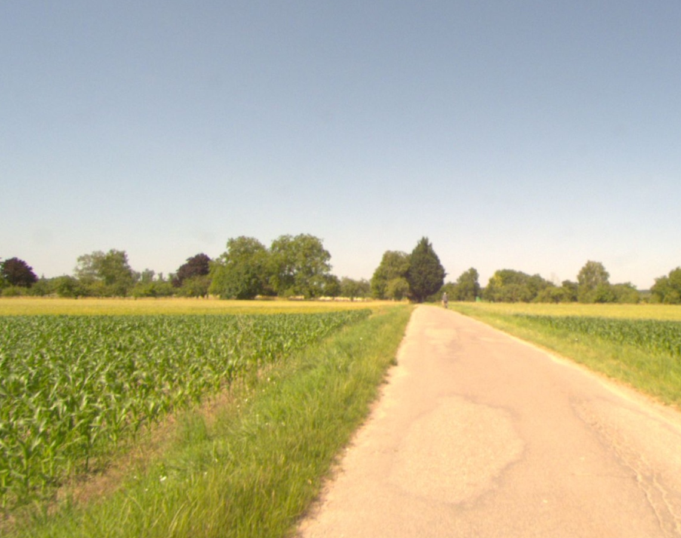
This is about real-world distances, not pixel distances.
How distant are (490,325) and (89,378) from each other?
56.7ft

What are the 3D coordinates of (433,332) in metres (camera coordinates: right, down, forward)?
(3.54, 2.33, 19.56)

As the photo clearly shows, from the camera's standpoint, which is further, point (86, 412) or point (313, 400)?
point (86, 412)

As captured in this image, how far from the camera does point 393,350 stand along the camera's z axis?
520 inches

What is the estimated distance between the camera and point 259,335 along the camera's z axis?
62.9 ft

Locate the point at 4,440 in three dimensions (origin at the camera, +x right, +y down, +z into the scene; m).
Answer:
(-3.19, 1.73, 6.36)

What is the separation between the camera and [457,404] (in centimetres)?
747

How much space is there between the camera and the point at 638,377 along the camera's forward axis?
8.16 m

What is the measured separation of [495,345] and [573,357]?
3.26m

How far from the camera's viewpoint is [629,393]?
7502 millimetres

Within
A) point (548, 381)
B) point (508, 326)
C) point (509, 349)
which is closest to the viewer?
point (548, 381)

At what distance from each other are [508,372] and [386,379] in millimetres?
2381

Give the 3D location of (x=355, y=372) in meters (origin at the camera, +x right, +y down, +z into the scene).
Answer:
(0.31, 1.63, 8.66)

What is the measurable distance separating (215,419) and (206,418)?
113 cm

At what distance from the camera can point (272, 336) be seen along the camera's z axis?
689 inches

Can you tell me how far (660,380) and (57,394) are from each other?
912 centimetres

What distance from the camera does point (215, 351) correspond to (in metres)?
13.2

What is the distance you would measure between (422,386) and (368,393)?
4.81ft

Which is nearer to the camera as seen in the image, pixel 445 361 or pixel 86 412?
pixel 86 412

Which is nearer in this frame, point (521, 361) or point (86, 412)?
point (86, 412)

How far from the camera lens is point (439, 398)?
7836mm

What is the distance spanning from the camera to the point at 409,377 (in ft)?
32.5

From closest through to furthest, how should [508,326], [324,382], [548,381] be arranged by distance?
[324,382] → [548,381] → [508,326]
